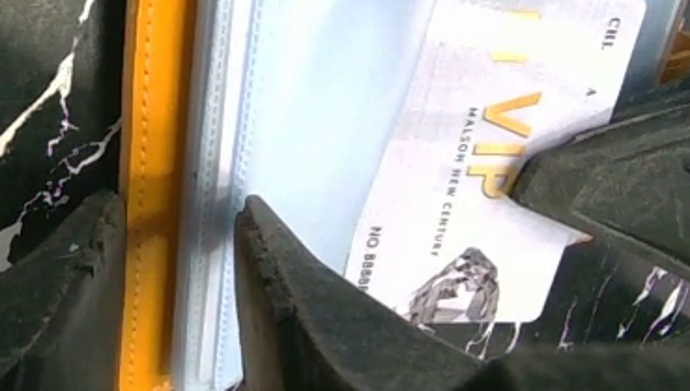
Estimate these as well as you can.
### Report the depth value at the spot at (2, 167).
about 12.5 cm

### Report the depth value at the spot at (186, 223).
about 14.8 cm

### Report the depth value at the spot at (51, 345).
about 7.6 cm

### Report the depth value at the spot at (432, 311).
about 21.3 cm

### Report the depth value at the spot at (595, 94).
about 19.0 cm

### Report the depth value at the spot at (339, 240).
about 17.9 cm

